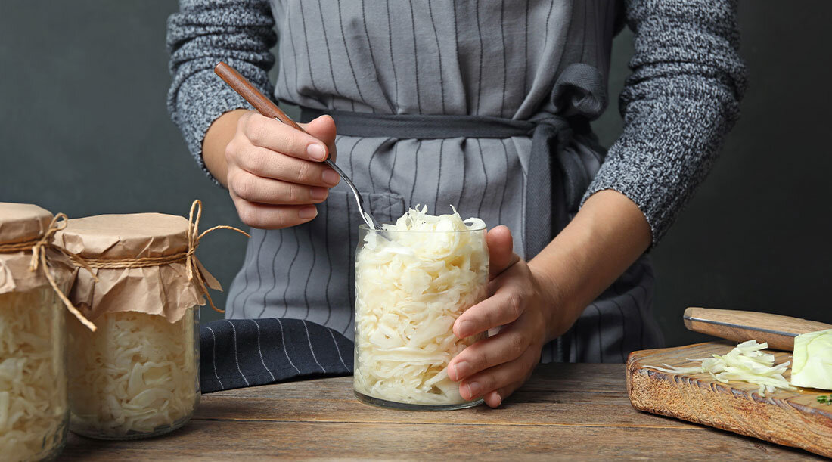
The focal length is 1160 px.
What is the depth value of the jar with brown paper lid @ [134, 323]? 77.8 cm
Would you say the twine bow @ [167, 258] sits under 54 cm away from the camera? Write 1 for yes and 0 for no. 0
Given the navy striped dish towel @ [268, 353] and the clear glass jar of sauerkraut @ [415, 308], return the one farther from the camera. the navy striped dish towel
Where along the depth axis is the apron waist tie @ [540, 165], counting from the camera? 114.1 cm
